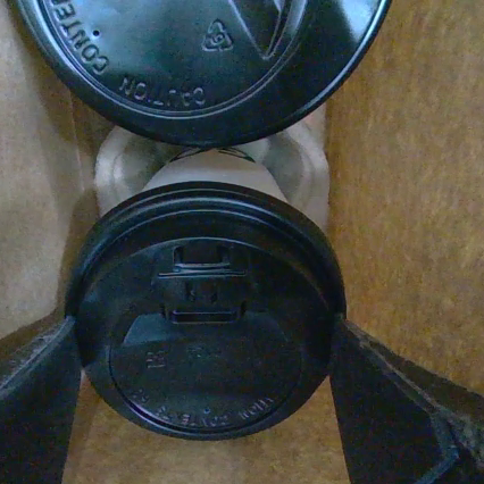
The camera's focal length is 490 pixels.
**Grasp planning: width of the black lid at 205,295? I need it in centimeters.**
7.6

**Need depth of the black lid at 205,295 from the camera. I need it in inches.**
5.3

